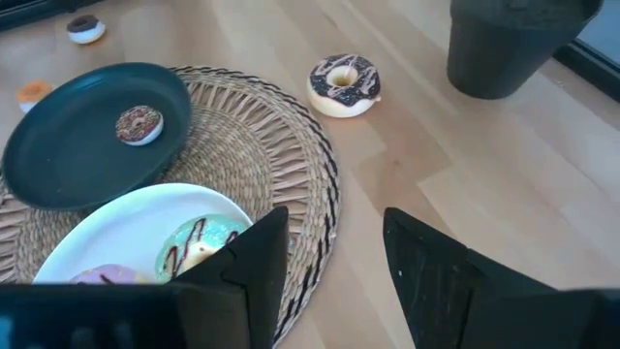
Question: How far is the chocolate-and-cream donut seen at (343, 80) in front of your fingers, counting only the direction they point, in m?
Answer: Close to 0.264 metres.

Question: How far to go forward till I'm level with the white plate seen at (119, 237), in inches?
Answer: Around 5.9 inches to go.

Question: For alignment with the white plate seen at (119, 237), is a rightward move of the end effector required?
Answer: no

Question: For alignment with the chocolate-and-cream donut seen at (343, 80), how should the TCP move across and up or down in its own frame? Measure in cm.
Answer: The gripper should go 2.6 centimetres right and 2.9 centimetres up.

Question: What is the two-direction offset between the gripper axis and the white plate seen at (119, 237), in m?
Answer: In gripper coordinates, pointing the fingers straight at the white plate seen at (119, 237) calls for a shift of 0.184 metres left and 0.099 metres down.

